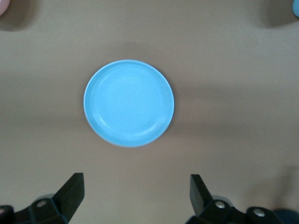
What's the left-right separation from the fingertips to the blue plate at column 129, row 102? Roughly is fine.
4 centimetres to the left.
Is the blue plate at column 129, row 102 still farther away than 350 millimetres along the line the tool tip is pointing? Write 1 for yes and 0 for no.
0
